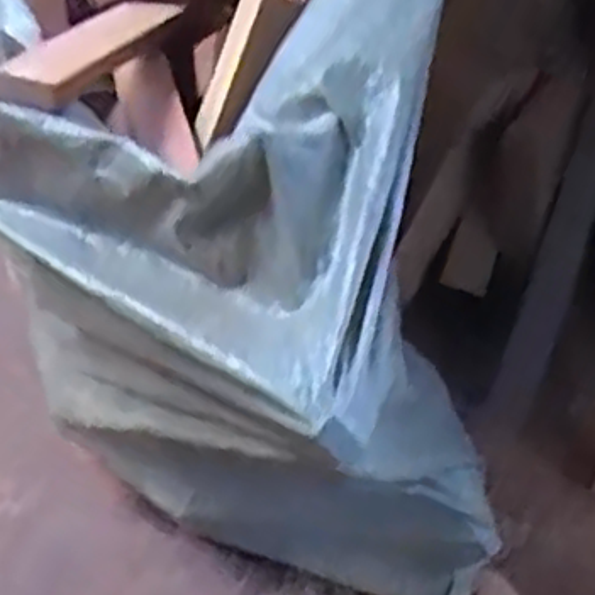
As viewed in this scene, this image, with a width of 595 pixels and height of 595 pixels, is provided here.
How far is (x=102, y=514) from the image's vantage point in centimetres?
108.1

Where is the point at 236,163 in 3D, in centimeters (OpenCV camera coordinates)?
(-4.2, -9.4, 72.3)

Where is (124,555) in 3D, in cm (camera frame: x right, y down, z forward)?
(-16.4, 24.5, 105.2)

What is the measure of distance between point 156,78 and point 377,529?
18.50 inches

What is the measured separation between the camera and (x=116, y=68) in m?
0.975

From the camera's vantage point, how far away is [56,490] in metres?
1.111

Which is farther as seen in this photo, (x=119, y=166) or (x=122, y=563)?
(x=122, y=563)

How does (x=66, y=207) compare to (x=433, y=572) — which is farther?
(x=433, y=572)

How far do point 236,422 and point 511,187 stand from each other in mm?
549

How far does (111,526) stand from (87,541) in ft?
0.084

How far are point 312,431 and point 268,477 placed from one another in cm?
32.3

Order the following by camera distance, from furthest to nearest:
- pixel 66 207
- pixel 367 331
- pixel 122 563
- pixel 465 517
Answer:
pixel 122 563
pixel 465 517
pixel 66 207
pixel 367 331

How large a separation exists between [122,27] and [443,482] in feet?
1.729

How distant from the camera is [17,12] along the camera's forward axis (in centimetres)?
94.8

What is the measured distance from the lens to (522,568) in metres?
1.039

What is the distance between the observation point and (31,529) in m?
1.087

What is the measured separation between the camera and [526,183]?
1172 millimetres

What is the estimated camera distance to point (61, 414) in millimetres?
1031

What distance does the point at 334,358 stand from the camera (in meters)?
0.684

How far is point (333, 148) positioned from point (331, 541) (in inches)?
16.05

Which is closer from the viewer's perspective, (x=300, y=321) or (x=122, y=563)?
(x=300, y=321)

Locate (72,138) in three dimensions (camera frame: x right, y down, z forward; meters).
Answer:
(-0.162, -0.116, 0.754)

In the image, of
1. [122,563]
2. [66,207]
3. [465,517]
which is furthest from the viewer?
[122,563]
